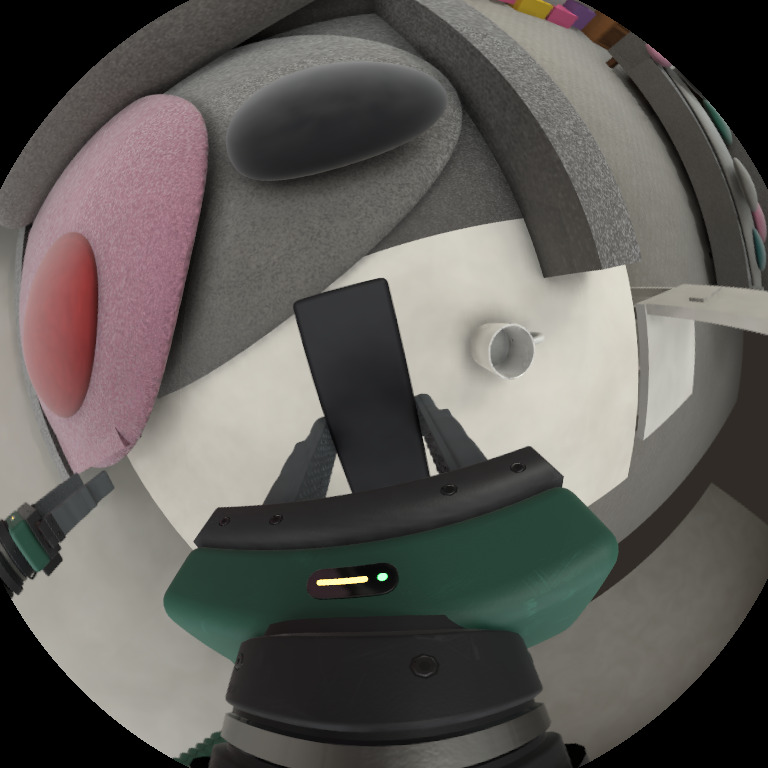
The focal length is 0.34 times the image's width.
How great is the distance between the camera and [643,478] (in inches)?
45.61

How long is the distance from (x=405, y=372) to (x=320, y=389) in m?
0.054

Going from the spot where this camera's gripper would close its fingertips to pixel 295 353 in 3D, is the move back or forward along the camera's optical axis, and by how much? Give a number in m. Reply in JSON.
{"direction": "forward", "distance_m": 0.195}

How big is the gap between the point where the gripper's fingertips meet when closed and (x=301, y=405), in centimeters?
25.0

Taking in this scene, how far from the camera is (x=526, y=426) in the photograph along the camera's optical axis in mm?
428

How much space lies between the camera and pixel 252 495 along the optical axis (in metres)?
0.444

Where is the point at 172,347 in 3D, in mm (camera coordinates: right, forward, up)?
(-350, 327, 60)

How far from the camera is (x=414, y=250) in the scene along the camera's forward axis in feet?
1.139

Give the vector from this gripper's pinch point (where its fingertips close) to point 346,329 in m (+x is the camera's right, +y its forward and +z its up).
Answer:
(-0.015, -0.034, 0.059)

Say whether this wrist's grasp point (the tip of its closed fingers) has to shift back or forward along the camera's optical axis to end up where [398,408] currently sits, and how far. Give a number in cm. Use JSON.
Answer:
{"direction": "back", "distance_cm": 2.1}

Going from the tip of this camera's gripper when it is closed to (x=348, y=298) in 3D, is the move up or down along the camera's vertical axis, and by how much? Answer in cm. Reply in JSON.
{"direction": "up", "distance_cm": 7.6}

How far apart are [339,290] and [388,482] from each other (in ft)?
0.436

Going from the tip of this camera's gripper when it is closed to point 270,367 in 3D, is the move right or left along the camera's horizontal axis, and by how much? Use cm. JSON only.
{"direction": "left", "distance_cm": 17.2}

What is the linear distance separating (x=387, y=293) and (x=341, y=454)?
0.354ft

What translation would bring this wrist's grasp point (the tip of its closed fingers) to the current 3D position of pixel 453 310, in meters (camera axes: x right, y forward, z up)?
(0.112, 0.188, 0.138)

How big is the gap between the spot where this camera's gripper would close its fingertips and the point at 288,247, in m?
0.269

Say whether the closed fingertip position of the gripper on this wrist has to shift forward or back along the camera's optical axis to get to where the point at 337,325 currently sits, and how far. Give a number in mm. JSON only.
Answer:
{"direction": "back", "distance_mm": 35}

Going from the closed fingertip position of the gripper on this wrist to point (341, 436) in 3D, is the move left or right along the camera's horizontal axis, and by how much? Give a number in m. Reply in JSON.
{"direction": "left", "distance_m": 0.021}

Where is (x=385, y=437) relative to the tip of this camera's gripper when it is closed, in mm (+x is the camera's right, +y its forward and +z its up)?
(8, -16, -8)

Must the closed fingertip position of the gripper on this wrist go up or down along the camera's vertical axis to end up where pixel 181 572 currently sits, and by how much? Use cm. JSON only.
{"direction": "down", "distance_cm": 2.5}
